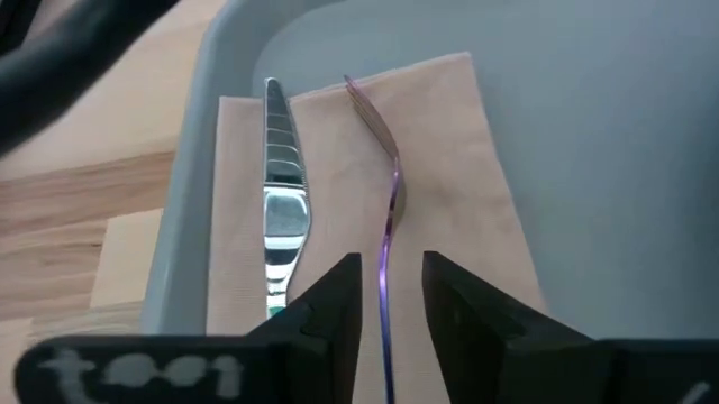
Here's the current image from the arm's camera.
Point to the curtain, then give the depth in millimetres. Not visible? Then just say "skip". skip
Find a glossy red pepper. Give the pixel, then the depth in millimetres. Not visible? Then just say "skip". skip
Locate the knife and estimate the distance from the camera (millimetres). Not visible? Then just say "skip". (282,191), 153 millimeters
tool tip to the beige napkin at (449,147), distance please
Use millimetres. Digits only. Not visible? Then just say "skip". 63
